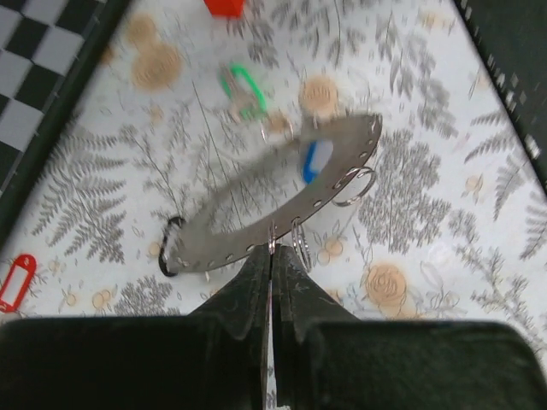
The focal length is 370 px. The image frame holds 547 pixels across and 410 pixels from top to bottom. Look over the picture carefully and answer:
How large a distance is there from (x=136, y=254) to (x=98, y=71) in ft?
0.550

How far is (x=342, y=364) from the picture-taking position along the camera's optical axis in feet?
0.100

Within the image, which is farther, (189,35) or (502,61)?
(189,35)

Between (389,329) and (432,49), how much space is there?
0.935 feet

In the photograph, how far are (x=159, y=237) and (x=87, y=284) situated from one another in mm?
69

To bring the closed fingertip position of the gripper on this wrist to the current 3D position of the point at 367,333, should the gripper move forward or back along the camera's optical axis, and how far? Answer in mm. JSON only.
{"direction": "back", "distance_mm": 117}

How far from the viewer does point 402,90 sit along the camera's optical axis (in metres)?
0.265

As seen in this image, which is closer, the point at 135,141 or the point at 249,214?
the point at 249,214

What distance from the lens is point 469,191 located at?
0.795 feet

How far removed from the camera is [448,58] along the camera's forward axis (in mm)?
262

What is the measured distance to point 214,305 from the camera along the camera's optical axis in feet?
0.279

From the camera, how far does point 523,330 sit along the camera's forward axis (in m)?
0.221

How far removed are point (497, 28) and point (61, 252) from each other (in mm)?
373

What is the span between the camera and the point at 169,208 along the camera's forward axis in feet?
0.939

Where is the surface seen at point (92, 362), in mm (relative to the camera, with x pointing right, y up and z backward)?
(-15, -13, -31)

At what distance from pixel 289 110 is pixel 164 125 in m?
0.103

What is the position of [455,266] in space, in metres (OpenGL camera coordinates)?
(0.119, -0.040, -0.236)

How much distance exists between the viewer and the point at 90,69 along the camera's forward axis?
0.316 metres

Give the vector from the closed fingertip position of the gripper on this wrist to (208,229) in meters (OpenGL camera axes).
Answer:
(-0.048, 0.003, -0.120)

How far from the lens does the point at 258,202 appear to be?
272mm

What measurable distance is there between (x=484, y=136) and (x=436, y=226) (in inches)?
2.80

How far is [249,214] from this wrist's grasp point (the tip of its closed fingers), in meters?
0.125

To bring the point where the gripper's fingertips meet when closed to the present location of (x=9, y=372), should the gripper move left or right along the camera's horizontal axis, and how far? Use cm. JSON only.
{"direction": "left", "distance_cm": 2.3}

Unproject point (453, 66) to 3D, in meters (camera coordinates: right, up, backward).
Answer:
(0.130, 0.100, -0.260)

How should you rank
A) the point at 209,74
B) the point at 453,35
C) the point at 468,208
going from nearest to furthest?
1. the point at 468,208
2. the point at 453,35
3. the point at 209,74

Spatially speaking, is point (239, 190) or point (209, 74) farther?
point (209, 74)

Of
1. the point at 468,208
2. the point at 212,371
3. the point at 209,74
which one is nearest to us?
the point at 212,371
